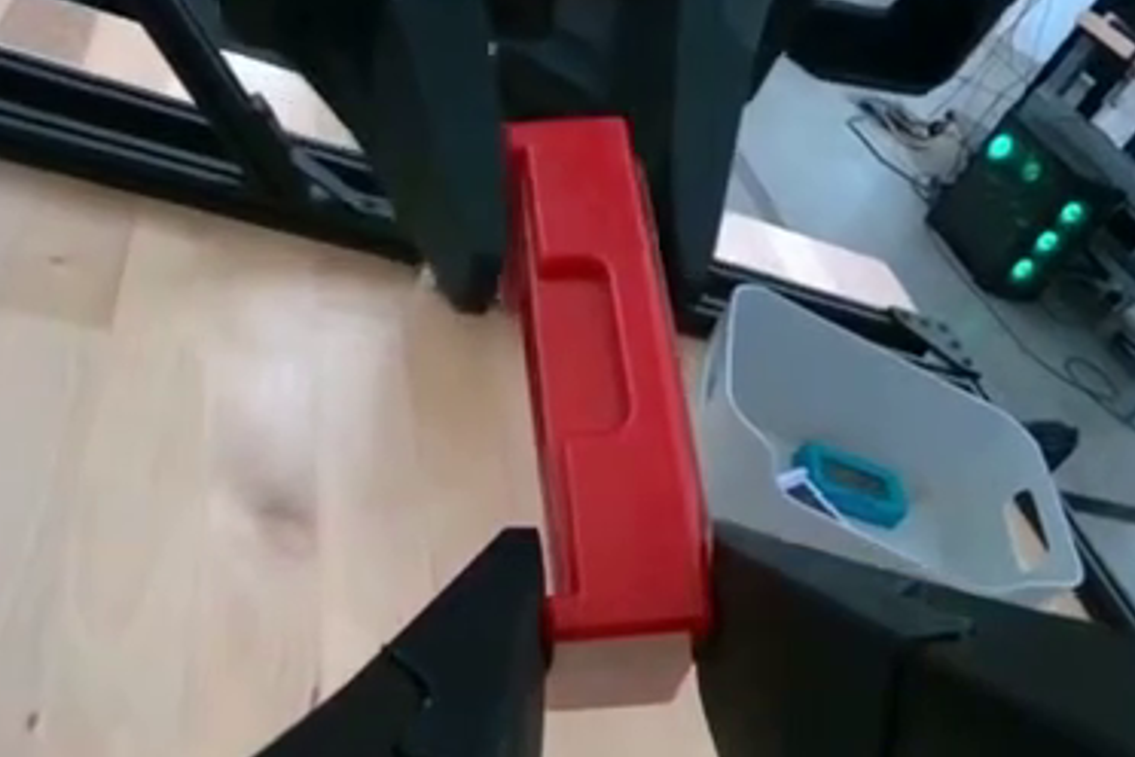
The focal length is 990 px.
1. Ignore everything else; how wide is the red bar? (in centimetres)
1.5
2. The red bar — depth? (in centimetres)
10.8
